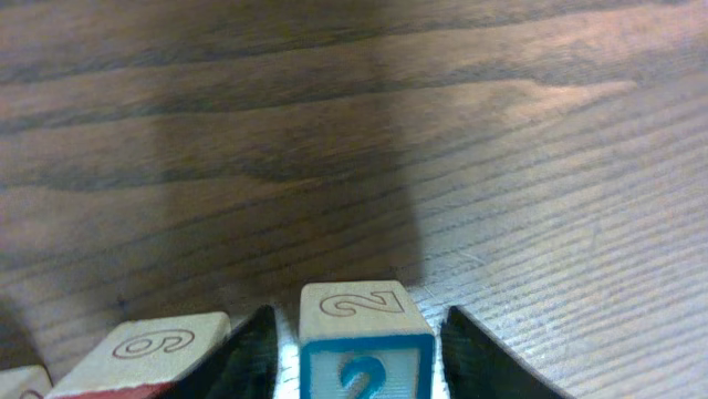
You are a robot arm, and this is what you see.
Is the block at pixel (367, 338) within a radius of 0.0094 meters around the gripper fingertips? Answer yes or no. no
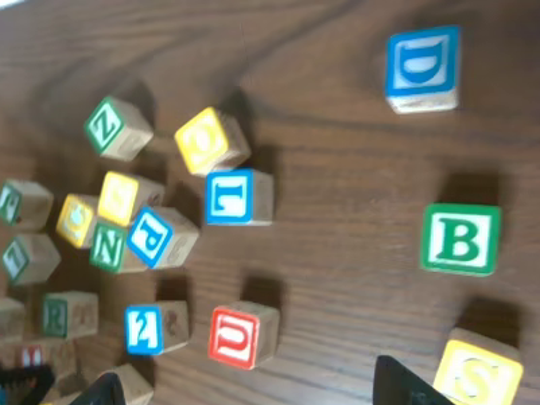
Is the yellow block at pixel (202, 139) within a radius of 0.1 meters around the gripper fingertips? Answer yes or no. no
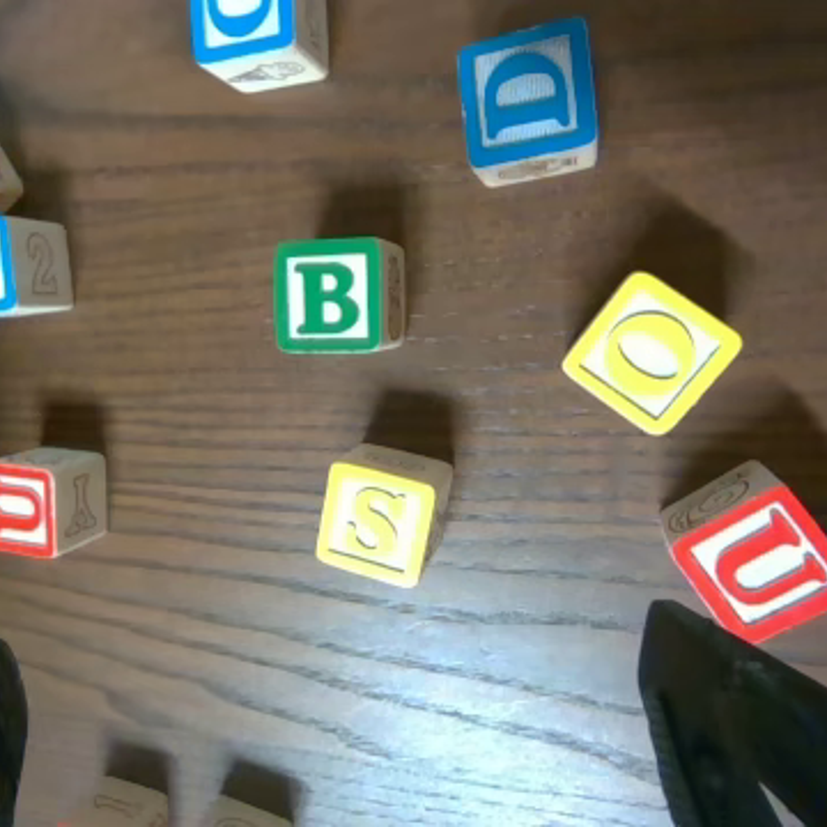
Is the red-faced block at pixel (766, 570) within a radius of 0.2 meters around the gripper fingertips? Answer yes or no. yes
